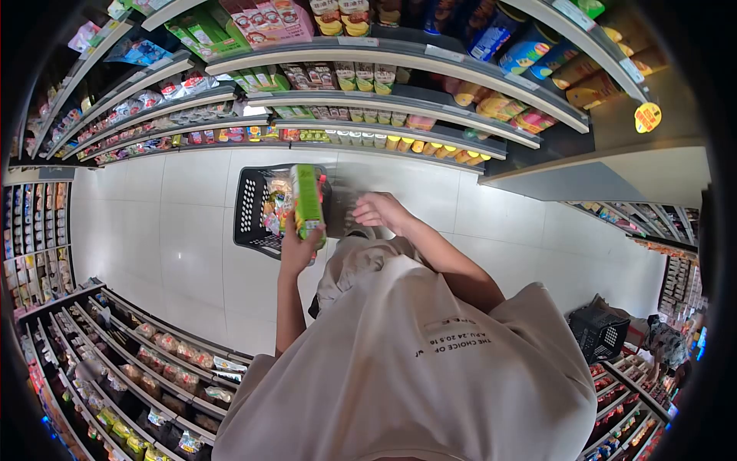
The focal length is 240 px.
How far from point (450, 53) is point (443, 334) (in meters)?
0.572

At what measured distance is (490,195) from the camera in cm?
137.8

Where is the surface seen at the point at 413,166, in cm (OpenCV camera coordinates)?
(35.8, -48.4, 140.1)

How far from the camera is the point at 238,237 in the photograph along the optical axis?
1.039 metres

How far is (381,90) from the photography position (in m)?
0.659

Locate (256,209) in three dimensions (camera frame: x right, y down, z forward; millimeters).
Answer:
(-532, -179, 1178)

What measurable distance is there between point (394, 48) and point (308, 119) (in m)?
0.669

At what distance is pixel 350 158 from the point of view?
140.6 cm

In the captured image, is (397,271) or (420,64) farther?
(420,64)

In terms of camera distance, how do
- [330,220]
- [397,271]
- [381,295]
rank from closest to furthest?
[381,295]
[397,271]
[330,220]

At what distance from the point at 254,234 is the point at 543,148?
56.62 inches

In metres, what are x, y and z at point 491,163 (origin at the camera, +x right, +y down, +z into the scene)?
(0.788, -0.461, 1.156)

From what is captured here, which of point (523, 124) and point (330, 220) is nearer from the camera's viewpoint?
point (523, 124)

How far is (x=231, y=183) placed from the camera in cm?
149.8

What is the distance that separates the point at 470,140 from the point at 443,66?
66.0 centimetres

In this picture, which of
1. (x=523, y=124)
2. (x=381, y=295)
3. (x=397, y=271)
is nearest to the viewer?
(x=381, y=295)

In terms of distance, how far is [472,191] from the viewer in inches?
54.49

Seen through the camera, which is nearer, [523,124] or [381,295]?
[381,295]

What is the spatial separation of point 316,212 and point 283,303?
0.675ft

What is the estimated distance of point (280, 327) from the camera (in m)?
0.436

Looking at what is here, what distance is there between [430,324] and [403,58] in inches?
22.53

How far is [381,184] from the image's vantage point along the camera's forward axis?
1425mm

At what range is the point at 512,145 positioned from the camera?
0.888 meters
